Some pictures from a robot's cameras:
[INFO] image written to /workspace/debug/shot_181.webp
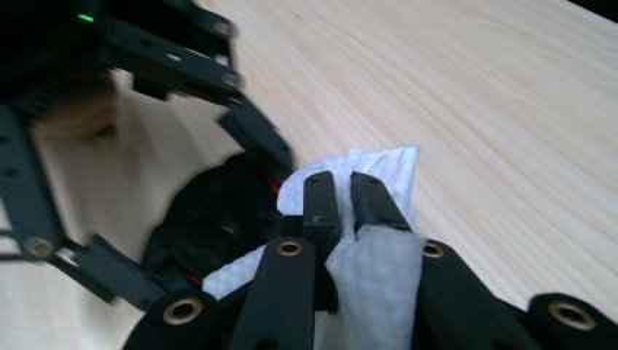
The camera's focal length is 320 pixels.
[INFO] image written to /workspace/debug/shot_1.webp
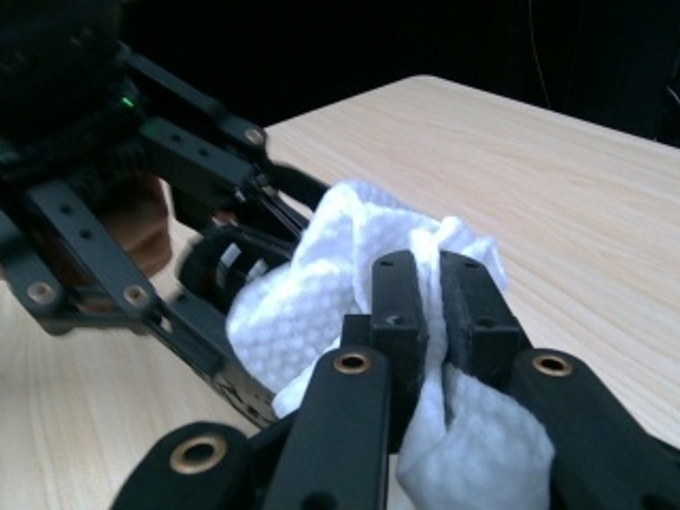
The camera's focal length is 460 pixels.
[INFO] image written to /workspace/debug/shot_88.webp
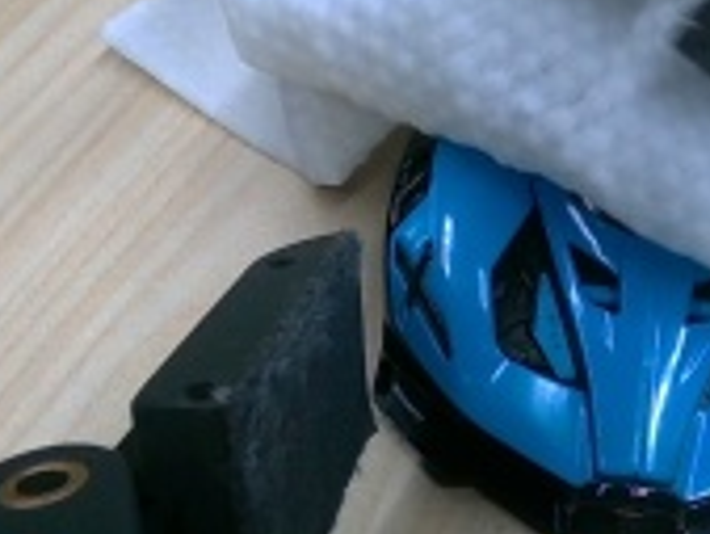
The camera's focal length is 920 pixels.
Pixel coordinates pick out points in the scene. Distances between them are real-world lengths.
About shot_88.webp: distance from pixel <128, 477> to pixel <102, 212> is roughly 8.7 centimeters
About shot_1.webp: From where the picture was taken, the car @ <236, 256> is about 14.0 centimeters away.
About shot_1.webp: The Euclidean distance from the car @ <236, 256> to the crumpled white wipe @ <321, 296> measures 4.8 centimeters.
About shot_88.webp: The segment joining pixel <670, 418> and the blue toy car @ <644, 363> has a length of 0.6 centimeters.
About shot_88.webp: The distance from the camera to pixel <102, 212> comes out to 14.8 centimeters.
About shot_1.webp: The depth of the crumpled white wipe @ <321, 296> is 10.0 centimeters.
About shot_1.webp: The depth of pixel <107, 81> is 14.9 centimeters.
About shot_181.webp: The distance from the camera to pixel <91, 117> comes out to 14.7 centimeters.
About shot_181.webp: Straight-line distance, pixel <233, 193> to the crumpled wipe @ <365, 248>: 8.1 centimeters.
